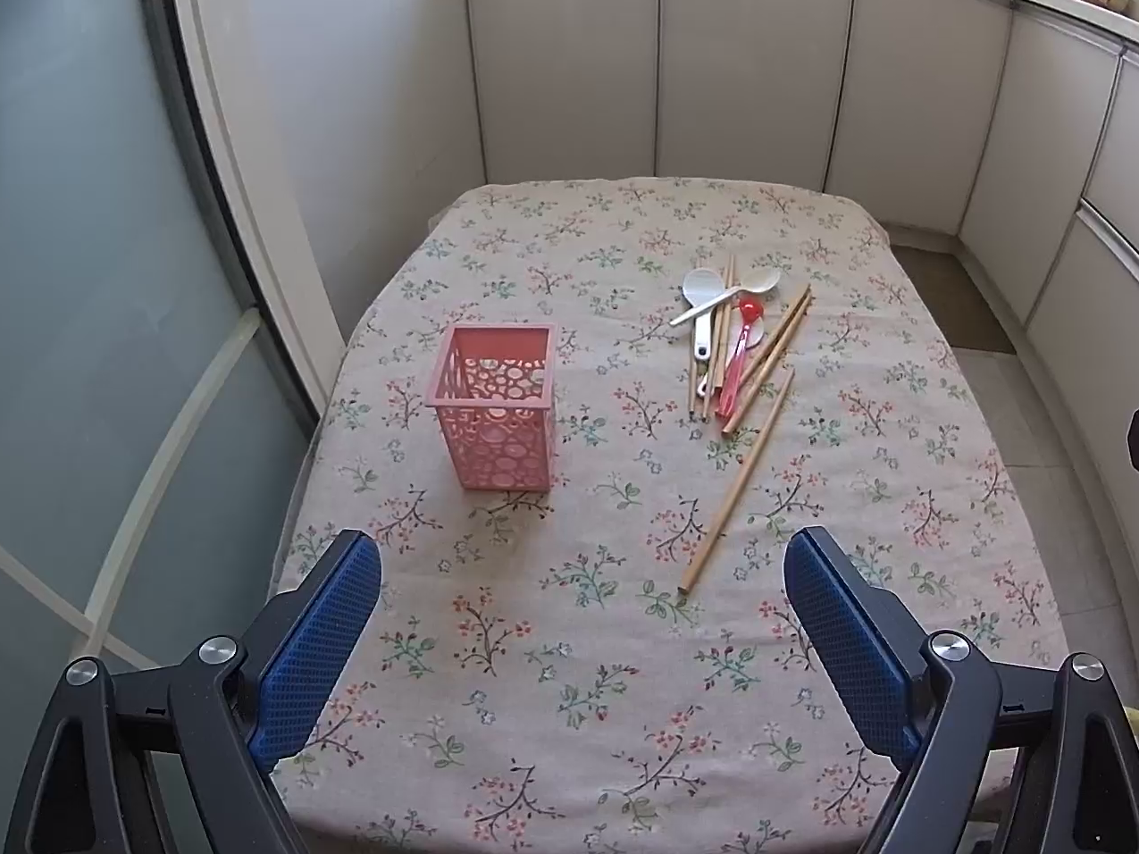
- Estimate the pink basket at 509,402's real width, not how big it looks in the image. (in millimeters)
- 74 mm or so.
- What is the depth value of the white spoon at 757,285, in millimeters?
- It's 583 mm away.
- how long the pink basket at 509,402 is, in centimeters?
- Approximately 11.8 cm.
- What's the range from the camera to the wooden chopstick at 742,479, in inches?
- About 15.7 in.
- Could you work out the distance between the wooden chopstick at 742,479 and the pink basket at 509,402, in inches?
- roughly 7.4 in
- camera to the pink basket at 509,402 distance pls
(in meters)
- Around 0.327 m.
